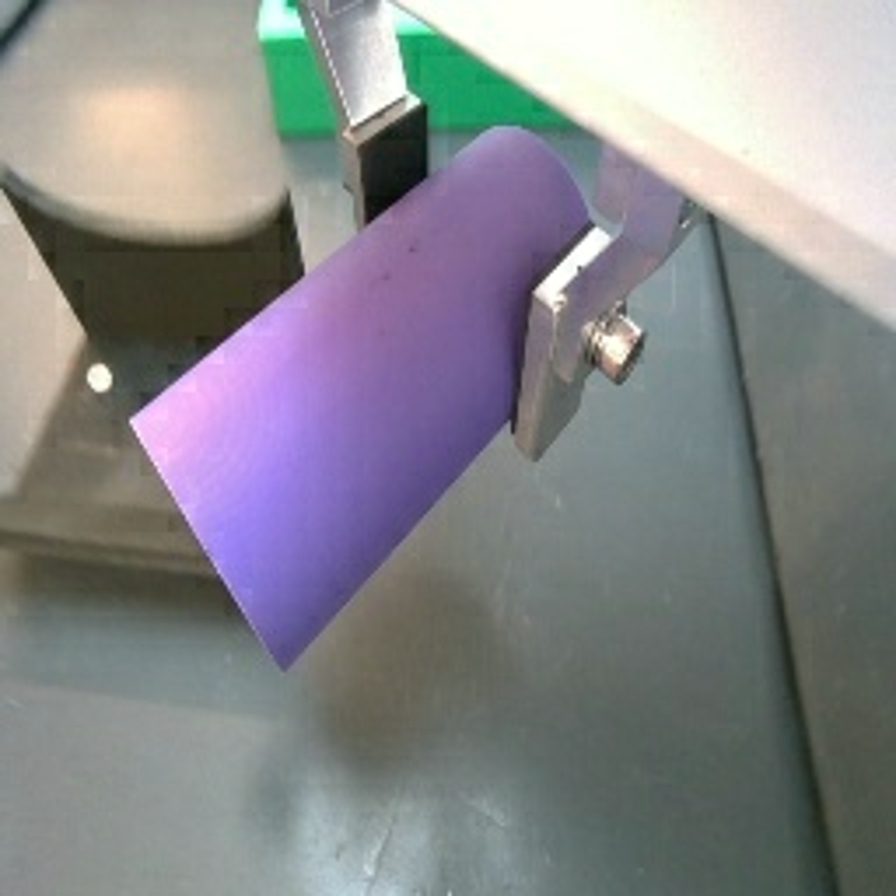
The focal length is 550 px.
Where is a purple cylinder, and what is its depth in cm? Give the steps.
Position in the image: (306, 446)
Edges: (204, 547), (572, 240)
Size in the image = sqrt((572 - 204)**2 + (547 - 240)**2) = 479 px
Real size ~ 9.0 cm
Depth = focal length * real size / size in the image = 550 * 9.0 / 479 = 10.3 cm
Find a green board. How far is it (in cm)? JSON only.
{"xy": [460, 92], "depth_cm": 33.9}
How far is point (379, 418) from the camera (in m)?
0.103
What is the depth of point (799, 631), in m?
0.205
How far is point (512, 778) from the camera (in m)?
0.193
